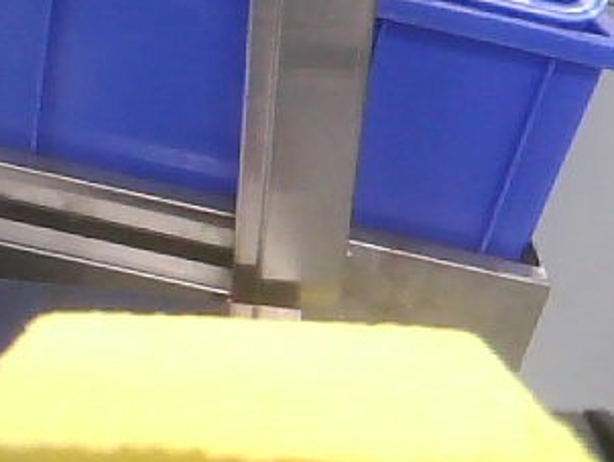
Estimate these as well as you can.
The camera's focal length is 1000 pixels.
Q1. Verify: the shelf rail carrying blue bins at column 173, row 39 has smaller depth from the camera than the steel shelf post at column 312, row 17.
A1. no

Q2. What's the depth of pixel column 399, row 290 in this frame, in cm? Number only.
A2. 60.7

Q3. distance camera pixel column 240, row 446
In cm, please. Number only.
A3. 7.4

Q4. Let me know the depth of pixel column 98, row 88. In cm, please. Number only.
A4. 59.0

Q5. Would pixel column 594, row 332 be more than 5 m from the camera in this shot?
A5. no

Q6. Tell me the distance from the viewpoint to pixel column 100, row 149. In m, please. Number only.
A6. 0.606

